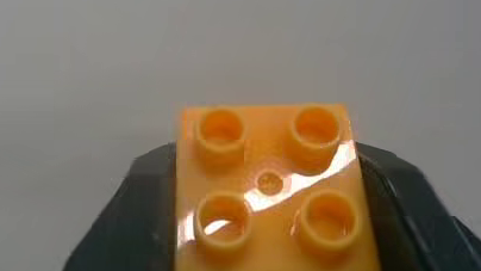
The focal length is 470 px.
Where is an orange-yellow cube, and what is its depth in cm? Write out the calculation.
Position in the image: (275, 208)
Edge pixels: (176, 217), (368, 212)
Span in pixels = √((368 − 176)² + (217 − 212)²) = 192 px
Physical span ≈ 3.2 cm
Depth = focal length × physical span / span in pixels = 470 × 3.2 / 192 = 7.8 cm
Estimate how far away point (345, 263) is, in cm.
7.2
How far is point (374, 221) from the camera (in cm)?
7.6
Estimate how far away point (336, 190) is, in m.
0.073
